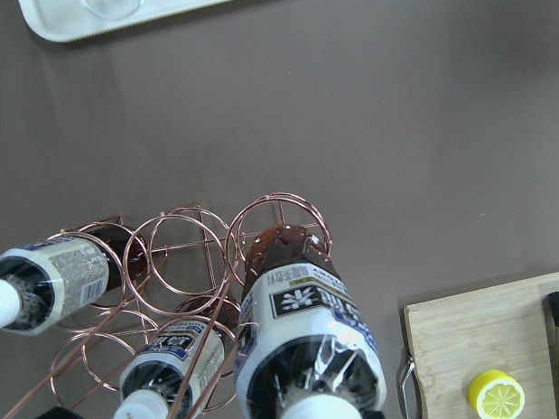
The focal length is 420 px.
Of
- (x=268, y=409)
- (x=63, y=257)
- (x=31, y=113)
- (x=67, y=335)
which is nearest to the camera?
(x=268, y=409)

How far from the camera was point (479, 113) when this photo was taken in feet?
1.538

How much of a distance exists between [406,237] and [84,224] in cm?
36.0

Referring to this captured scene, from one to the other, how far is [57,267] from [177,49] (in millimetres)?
256

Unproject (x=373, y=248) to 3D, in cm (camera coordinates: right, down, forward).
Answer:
(10.8, 4.5, 48.2)

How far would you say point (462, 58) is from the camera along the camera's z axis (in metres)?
0.459

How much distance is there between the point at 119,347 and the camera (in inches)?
18.68

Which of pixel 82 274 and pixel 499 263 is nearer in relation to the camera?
pixel 82 274

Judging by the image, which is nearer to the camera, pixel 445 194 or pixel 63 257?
pixel 63 257

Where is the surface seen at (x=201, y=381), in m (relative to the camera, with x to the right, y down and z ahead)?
(-0.061, 0.134, 0.328)

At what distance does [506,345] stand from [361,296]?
7.13 inches

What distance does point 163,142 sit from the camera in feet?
1.471

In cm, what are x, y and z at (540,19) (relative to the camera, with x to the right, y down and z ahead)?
(29.1, -21.2, 45.8)

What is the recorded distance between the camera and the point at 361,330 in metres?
0.171

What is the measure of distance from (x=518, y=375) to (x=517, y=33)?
0.396 metres

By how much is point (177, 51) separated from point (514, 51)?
1.215 ft

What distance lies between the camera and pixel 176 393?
0.288 m

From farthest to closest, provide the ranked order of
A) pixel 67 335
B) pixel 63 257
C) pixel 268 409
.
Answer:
pixel 67 335, pixel 63 257, pixel 268 409

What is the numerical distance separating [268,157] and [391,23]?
0.643ft

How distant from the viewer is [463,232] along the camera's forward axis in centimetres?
48.7

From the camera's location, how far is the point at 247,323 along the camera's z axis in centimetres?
19.0

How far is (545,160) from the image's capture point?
48.1 cm

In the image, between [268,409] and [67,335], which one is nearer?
[268,409]
